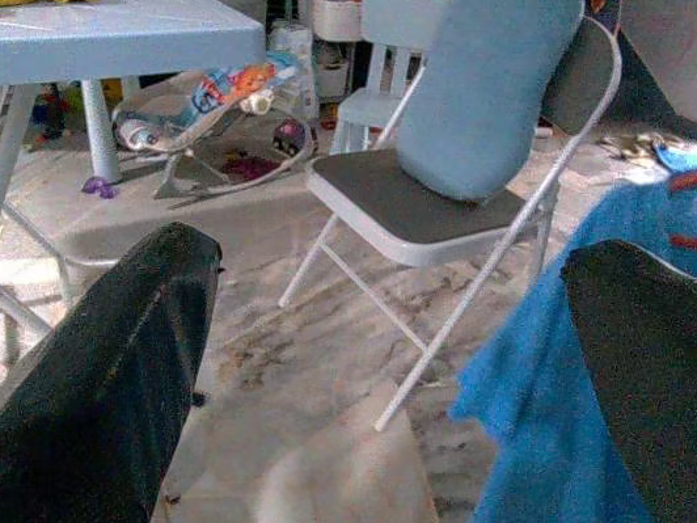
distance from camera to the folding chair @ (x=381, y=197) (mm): 968
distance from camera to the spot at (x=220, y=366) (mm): 1125
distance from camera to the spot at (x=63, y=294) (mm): 1244
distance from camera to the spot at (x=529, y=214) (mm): 863
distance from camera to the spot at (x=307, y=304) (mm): 1300
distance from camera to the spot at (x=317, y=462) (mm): 973
